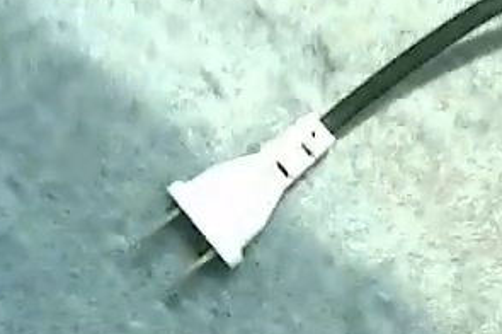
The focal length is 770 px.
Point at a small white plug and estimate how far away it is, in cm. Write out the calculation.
Position in the image: (232, 200)
Endpoints: (198, 229), (325, 129)
Size in the image = sqrt((325 - 198)^2 + (229 - 129)^2) = 162 px
True size: about 4.0 cm
Distance = focal length * true size / size in the image = 770 * 4.0 / 162 = 19.0 cm
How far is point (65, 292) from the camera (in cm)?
18.6
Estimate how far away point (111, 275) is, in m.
0.186
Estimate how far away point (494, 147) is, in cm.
18.7
